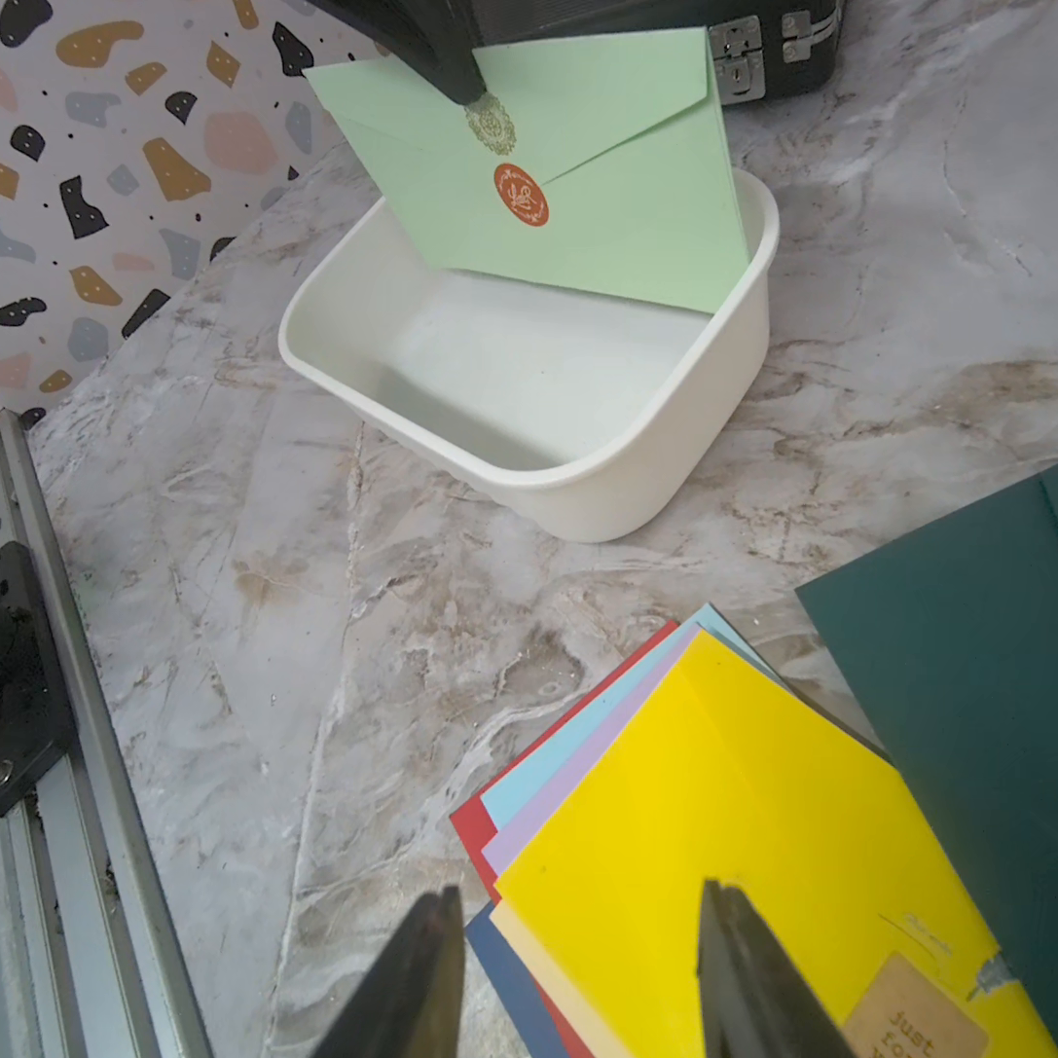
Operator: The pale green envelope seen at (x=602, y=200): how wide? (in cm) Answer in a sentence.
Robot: It measures about 9.9 cm.
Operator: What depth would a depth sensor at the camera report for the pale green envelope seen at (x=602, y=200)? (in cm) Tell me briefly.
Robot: 26.5 cm or so.
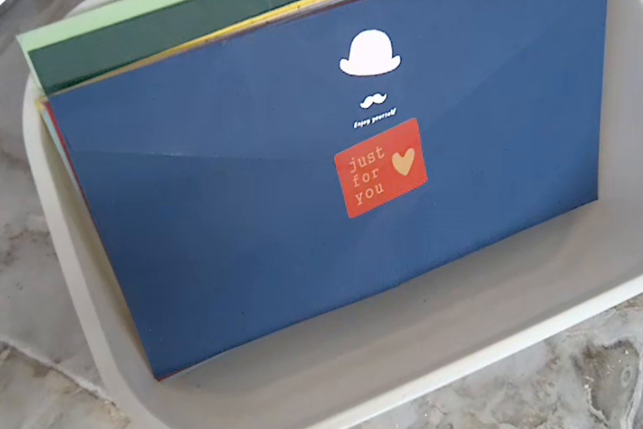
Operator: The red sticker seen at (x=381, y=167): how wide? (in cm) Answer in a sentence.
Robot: It measures about 2.6 cm.
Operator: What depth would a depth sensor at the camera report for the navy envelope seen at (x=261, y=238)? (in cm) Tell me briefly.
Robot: 21.8 cm or so.
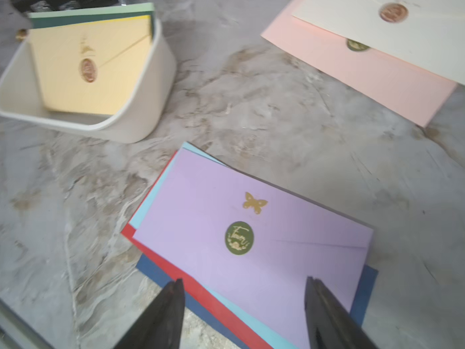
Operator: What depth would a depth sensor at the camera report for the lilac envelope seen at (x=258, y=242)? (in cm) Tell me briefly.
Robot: 22.3 cm or so.
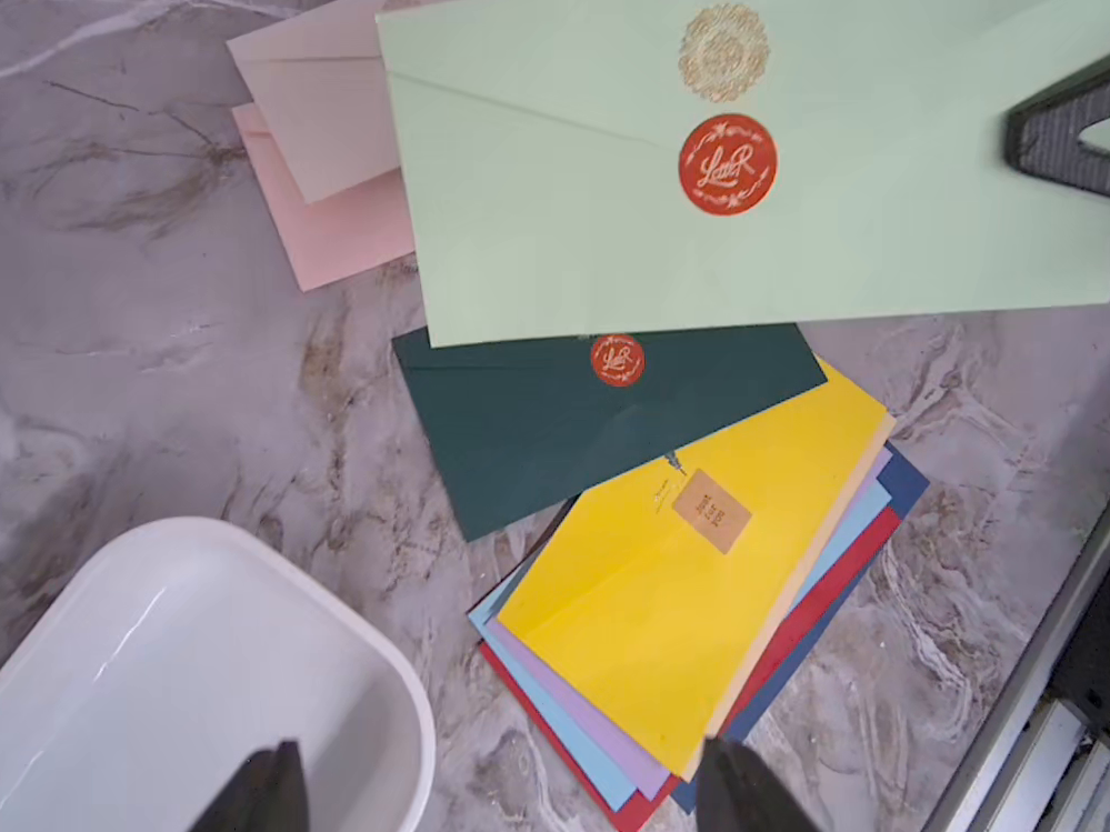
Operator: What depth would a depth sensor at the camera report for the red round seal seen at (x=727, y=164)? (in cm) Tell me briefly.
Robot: 23.0 cm or so.
